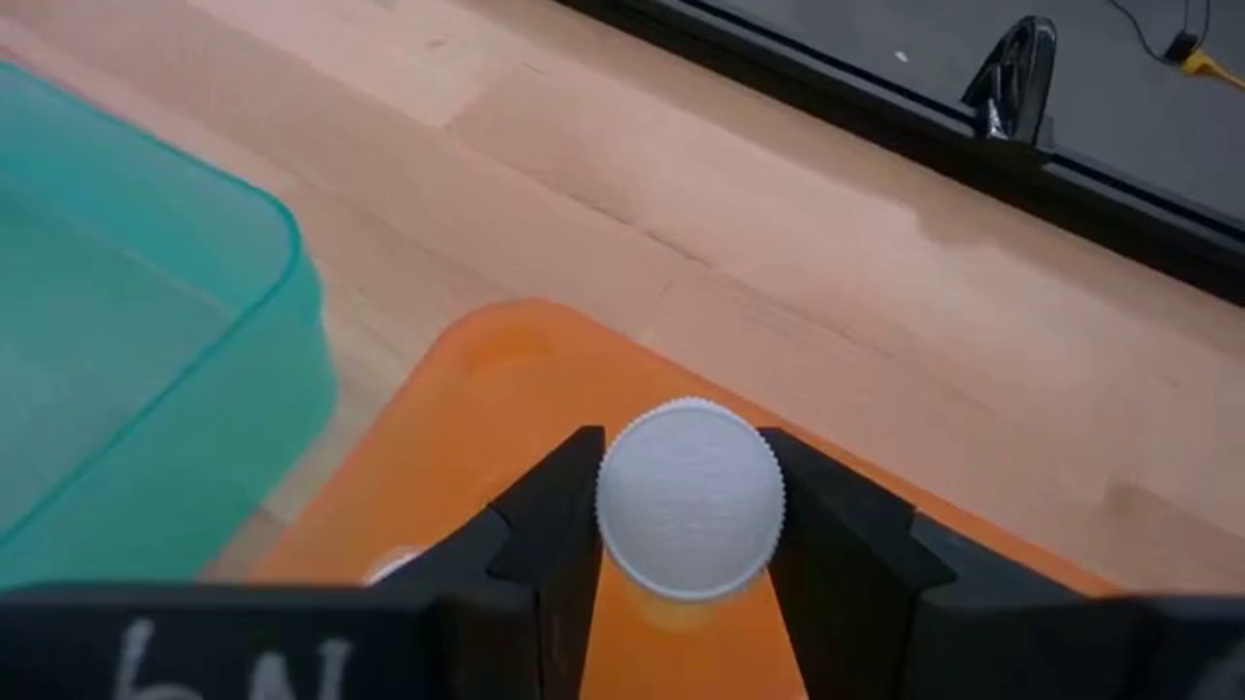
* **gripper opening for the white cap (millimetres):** 26
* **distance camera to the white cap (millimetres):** 82
